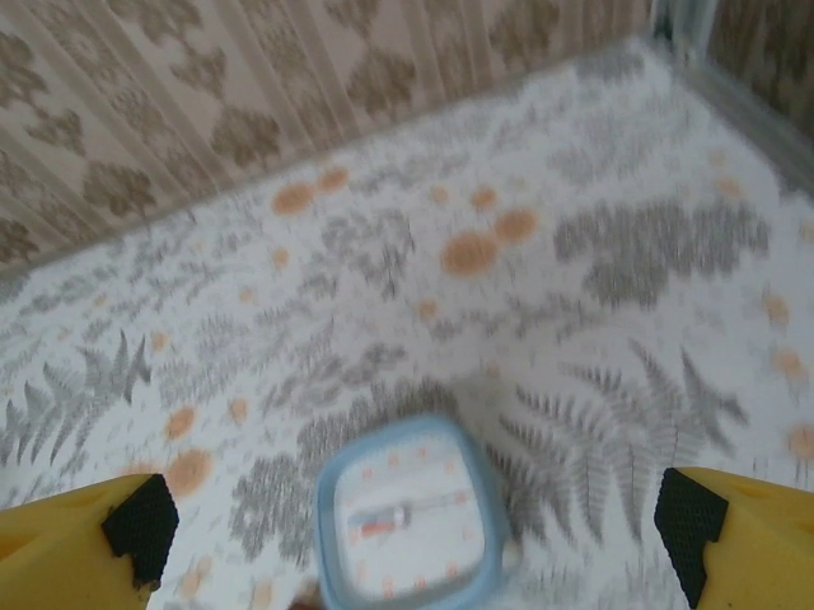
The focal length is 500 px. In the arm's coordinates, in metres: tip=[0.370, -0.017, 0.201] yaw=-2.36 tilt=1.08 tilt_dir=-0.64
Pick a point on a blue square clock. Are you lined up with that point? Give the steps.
Blue square clock: pixel (407, 521)
Where the gripper would land if lowered straight down: (508, 584)
Gap right in the picture ≈ -0.045 m
Gap up in the picture ≈ 0.030 m
Picture right, in the arm's axes = (cos(yaw), sin(yaw)) = (cos(-2.36), sin(-2.36)) = (-0.710, -0.704)
Picture up, in the arm's axes = (-sin(yaw), cos(yaw)) = (0.704, -0.710)
Move = gap right × picture right + gap up × picture up = -0.045 × (-0.710, -0.704) + 0.030 × (0.704, -0.710) = (0.053, 0.010) m
Goal = tip + move = (0.370, -0.017) + (0.053, 0.010) = (0.423, -0.007) m
Distance to move = √(0.053² + 0.010²) = 0.054 m
Lined up (within 0.02 m)? 0.054 ≥ 0.02, so no
